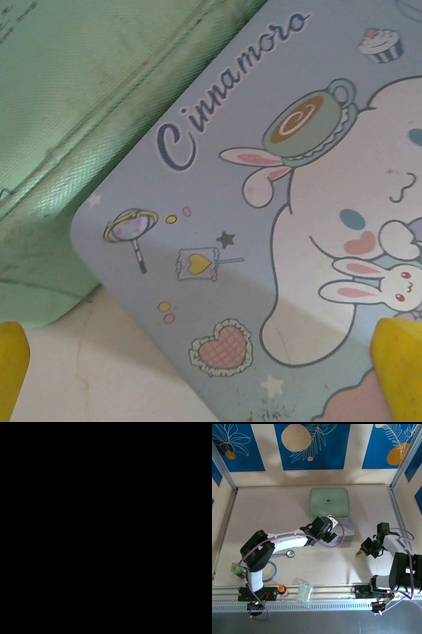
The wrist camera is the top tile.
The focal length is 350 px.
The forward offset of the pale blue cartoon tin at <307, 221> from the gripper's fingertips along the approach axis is 28 millimetres.
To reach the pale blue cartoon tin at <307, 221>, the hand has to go right.
